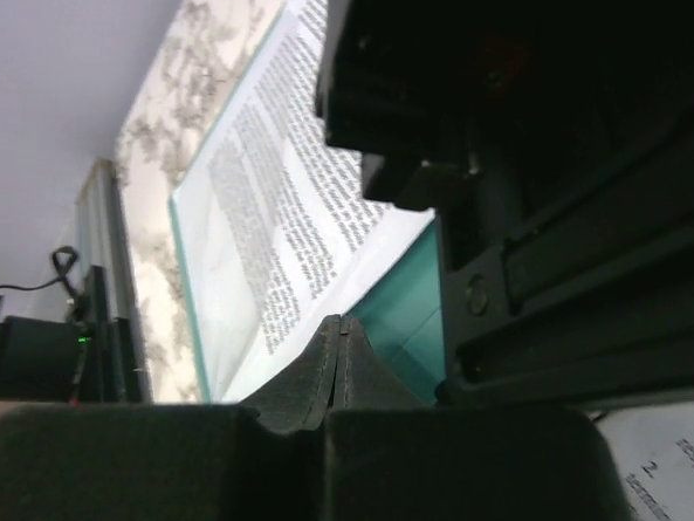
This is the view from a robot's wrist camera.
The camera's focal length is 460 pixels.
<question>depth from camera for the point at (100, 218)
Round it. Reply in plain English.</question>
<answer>The point at (100, 218) sits about 49 centimetres away.</answer>
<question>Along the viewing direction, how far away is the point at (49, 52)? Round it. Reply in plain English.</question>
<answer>I'd say 48 centimetres.</answer>
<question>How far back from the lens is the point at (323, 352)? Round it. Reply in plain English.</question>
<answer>Somewhere near 11 centimetres.</answer>
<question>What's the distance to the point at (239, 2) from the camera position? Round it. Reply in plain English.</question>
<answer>About 34 centimetres.</answer>
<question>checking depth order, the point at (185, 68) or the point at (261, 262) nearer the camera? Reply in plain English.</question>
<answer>The point at (261, 262) sits closer.</answer>
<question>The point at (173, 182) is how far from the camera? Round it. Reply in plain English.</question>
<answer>It's about 35 centimetres away.</answer>
